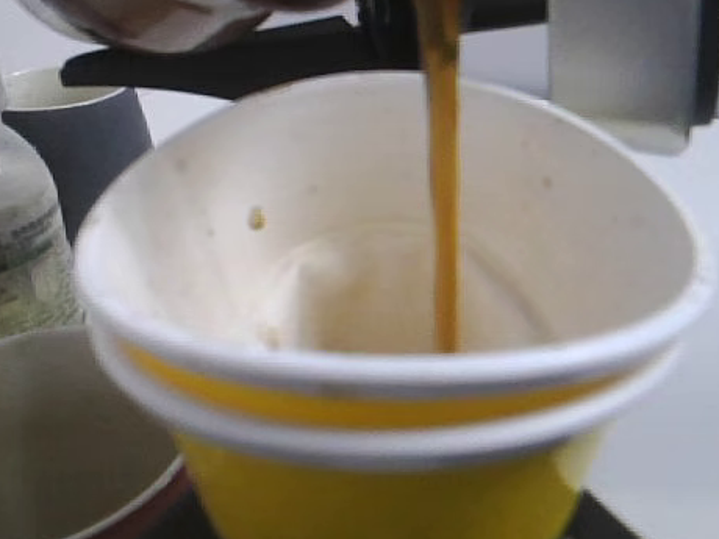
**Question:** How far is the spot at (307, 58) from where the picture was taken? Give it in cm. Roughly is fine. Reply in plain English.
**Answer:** Along the camera's viewing axis, the spot at (307, 58) is 19 cm out.

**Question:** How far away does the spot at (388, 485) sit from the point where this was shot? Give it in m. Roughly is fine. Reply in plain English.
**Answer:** The z-distance from the camera to the spot at (388, 485) is 0.06 m.

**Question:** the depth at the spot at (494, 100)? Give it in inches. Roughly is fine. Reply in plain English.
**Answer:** From the viewpoint of this photo, the spot at (494, 100) is 4 in away.

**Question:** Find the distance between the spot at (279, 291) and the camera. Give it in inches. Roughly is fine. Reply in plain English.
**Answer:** In this image, the depth of the spot at (279, 291) is roughly 5 in.

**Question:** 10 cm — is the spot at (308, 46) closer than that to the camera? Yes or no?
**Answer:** no

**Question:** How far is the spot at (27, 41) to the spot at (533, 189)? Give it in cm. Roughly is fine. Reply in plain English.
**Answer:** distance from the spot at (27, 41) to the spot at (533, 189) is roughly 55 cm

